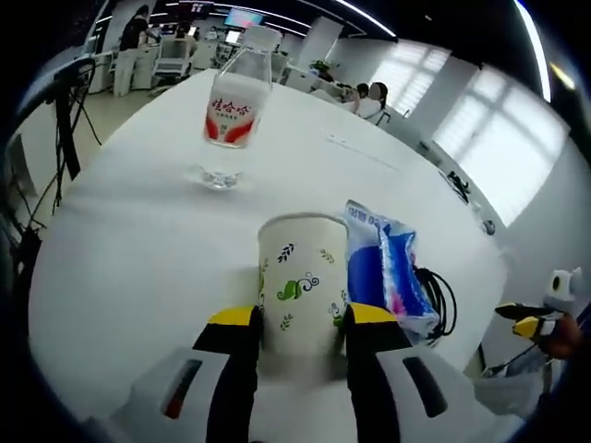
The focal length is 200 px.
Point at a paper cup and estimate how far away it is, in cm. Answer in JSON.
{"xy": [302, 246], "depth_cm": 10.5}
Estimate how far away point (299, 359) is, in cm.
8.5
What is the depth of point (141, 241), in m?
0.132
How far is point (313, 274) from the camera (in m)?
0.099
